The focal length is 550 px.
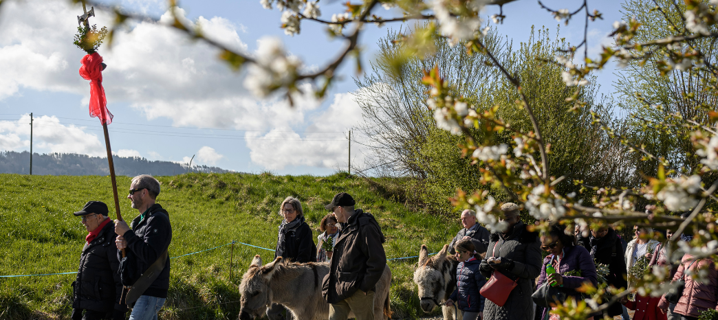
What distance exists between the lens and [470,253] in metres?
7.08

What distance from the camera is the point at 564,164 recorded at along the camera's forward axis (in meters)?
18.7

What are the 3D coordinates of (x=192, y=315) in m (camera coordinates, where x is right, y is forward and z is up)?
(-3.01, 9.63, -2.82)

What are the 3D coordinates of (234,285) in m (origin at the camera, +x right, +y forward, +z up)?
(-2.51, 10.78, -2.53)

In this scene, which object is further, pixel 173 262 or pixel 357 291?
pixel 173 262

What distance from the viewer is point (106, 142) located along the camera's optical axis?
643 cm

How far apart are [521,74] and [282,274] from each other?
14644mm

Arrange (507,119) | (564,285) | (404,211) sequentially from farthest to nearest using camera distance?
(404,211)
(507,119)
(564,285)

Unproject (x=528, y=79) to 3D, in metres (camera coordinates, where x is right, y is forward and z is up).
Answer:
(5.86, 19.19, 2.76)

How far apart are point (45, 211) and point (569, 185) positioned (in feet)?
55.6

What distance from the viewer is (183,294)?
32.6ft

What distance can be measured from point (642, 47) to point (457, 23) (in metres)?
1.48

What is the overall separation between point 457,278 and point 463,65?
575 inches

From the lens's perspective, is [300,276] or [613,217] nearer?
[613,217]

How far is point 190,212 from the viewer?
754 inches

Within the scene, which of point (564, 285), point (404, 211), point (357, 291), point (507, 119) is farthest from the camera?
point (404, 211)

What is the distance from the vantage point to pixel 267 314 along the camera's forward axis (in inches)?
297

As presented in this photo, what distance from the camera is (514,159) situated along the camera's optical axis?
10.6ft

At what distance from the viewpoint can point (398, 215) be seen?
22097 mm

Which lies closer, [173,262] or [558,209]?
[558,209]

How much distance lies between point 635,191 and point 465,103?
43.4 inches

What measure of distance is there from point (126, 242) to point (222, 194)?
17479 millimetres

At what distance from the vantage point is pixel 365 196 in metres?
24.4
